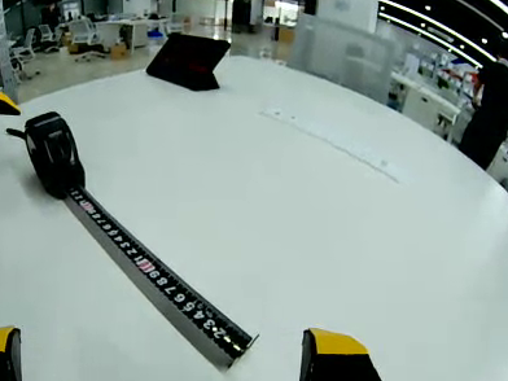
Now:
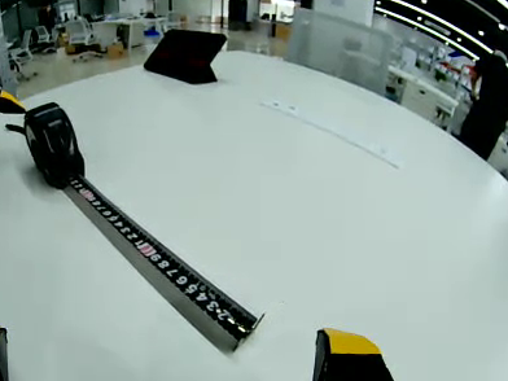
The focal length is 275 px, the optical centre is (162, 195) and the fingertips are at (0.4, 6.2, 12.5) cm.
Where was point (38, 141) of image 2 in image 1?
[38, 151]
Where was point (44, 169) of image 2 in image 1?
[44, 178]
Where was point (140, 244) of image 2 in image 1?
[139, 260]
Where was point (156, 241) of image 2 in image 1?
[155, 258]
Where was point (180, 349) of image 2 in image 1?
[177, 364]
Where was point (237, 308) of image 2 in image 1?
[233, 327]
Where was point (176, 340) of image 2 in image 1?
[173, 355]
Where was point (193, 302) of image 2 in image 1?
[190, 320]
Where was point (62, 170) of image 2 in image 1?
[63, 180]
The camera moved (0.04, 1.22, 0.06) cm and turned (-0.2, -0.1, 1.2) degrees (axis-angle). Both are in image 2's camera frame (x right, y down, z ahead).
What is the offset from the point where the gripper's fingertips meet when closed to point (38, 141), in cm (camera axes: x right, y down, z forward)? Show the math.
Same point in image 1: (38, 151)
Lens distortion: too large to triangulate
Estimated depth ~ 27.5 cm
Right of the camera ~ -13.6 cm
Down from the camera ~ -5.9 cm
Offset = (right, down, depth) - fingertips = (-13.6, -5.9, 27.5) - (0.4, 6.2, 12.5) = (-14.0, -12.1, 15.0) cm
Is that point where the fingertips would close? no
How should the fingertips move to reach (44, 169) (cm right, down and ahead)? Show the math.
Same point in image 1: (44, 178)
Lens distortion: too large to triangulate
Estimated depth ~ 29.4 cm
Right of the camera ~ -13.5 cm
Down from the camera ~ -3.0 cm
Offset = (right, down, depth) - fingertips = (-13.5, -3.0, 29.4) - (0.4, 6.2, 12.5) = (-13.9, -9.2, 16.9) cm
Is that point where the fingertips would close? no
